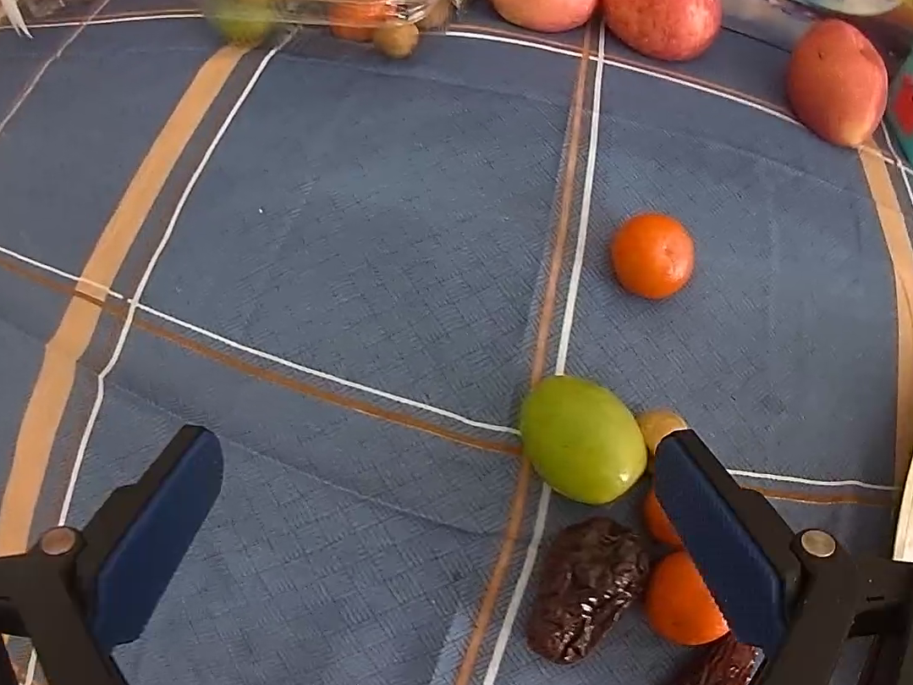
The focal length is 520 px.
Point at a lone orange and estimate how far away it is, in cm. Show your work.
Position in the image: (651, 254)
Endpoints: (651, 212), (651, 301)
Span in the image = 301 - 212 = 89 px
Actual span: about 3.6 cm
Depth = focal length * actual span / span in the image = 520 * 3.6 / 89 = 21.0 cm
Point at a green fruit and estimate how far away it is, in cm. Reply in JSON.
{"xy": [581, 450], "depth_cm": 15.7}
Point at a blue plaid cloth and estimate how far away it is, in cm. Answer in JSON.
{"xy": [340, 224], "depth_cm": 23.2}
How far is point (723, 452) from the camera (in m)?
0.179
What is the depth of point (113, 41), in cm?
32.0
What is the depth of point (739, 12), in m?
0.287
